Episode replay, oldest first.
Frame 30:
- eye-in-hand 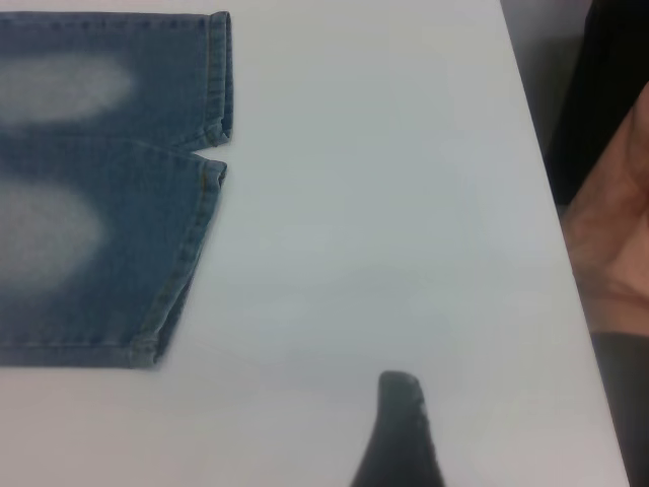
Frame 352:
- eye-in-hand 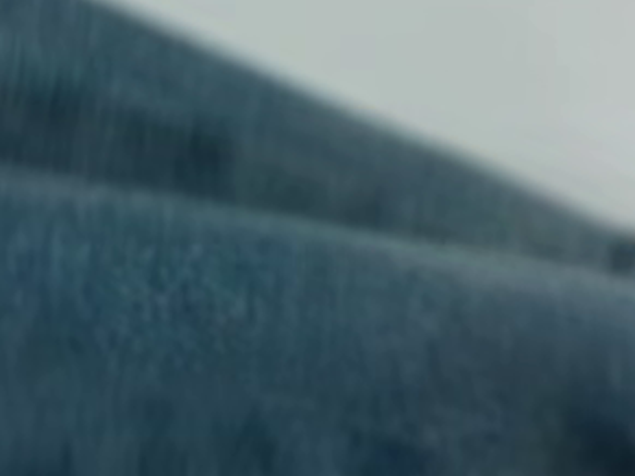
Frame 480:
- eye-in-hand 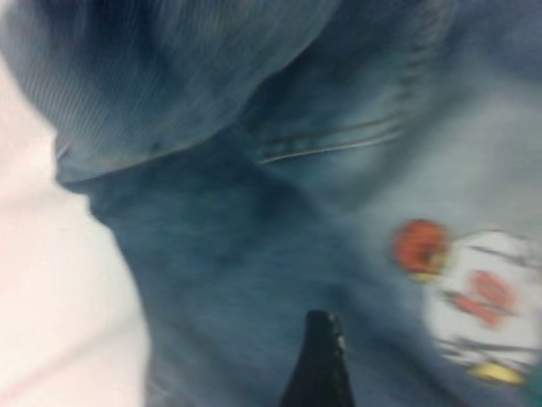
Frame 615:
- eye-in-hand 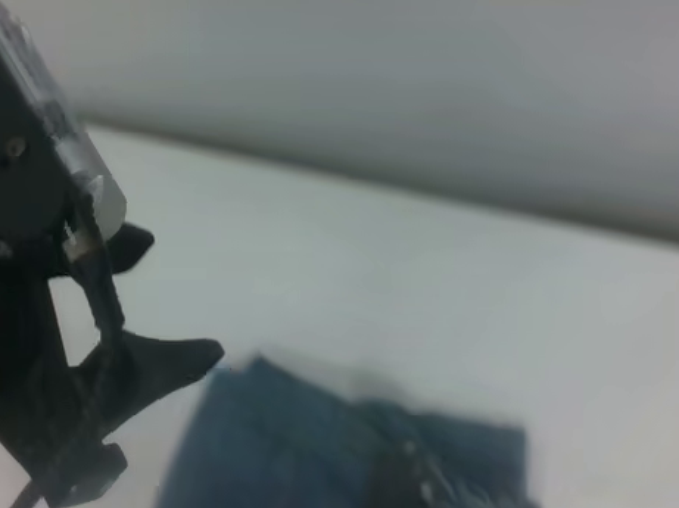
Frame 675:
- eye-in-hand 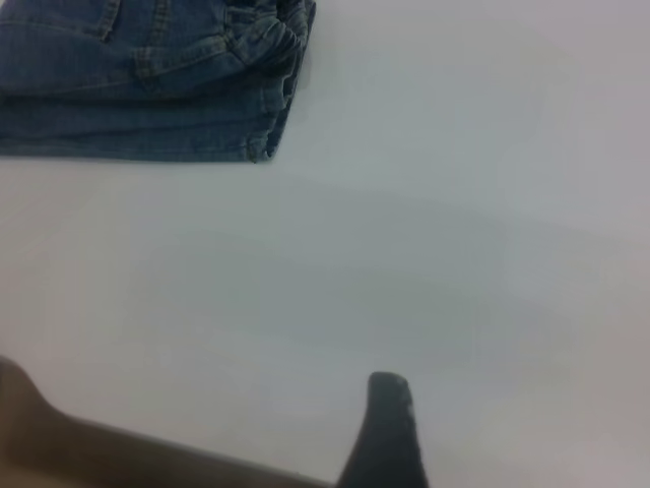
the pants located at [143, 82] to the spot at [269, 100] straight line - 0.100m.
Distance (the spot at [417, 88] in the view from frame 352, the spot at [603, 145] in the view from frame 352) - 0.037m.
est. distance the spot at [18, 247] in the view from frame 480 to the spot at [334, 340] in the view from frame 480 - 0.212m.
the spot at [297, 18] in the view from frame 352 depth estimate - 0.267m.
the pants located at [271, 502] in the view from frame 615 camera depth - 0.626m.
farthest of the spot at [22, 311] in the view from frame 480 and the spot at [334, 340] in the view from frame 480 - The spot at [22, 311] in the view from frame 480.
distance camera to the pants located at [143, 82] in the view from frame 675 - 0.491m.
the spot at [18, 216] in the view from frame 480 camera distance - 0.262m.
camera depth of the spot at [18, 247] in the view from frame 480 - 0.266m.
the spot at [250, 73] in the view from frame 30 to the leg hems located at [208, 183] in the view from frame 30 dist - 0.142m.
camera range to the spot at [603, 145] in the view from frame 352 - 0.258m.
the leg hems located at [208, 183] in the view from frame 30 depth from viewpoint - 0.517m.
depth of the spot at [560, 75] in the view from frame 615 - 0.654m.
